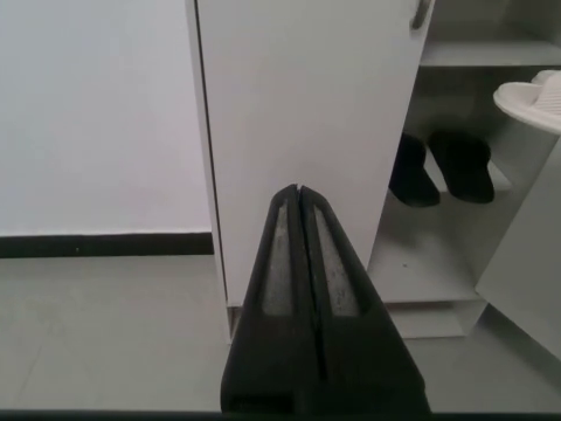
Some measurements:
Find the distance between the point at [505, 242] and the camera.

That's 61.9 cm.

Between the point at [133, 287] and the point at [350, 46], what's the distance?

Around 68.7 cm, point to point.

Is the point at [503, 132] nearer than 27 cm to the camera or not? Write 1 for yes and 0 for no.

0

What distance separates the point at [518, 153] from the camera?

I'd estimate 60.7 cm.

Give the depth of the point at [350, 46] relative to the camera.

The point at [350, 46] sits about 40.0 cm away.

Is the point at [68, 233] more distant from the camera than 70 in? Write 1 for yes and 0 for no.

0

